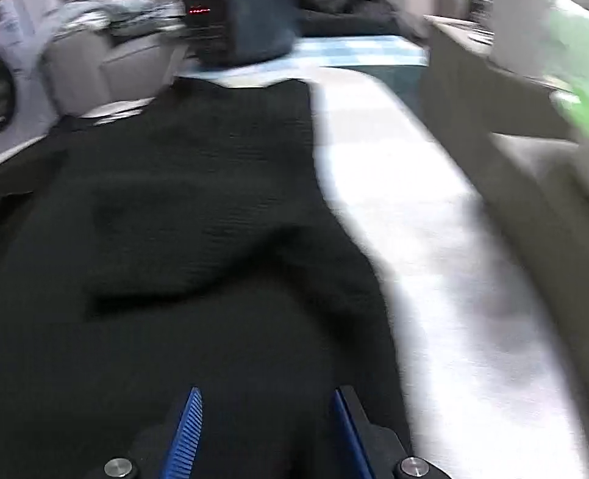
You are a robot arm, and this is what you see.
Query: How much farther away does pixel 128,45 sit than pixel 4,248?
1. 42 inches 2. 20 inches
Result: 1. 42 inches
Query: What's the camera depth reading for pixel 456,321?
1. 4 inches 2. 8 inches
Result: 2. 8 inches
Query: Estimate the distance from the camera to pixel 152,379.
1. 4 inches 2. 7 inches
Result: 2. 7 inches
Query: Seen from the camera, which is farther off, pixel 386,302 or pixel 486,451?
1. pixel 486,451 2. pixel 386,302
Result: 2. pixel 386,302
Query: how far between pixel 412,158 and pixel 152,379
1. 11 inches 2. 17 inches
Result: 1. 11 inches
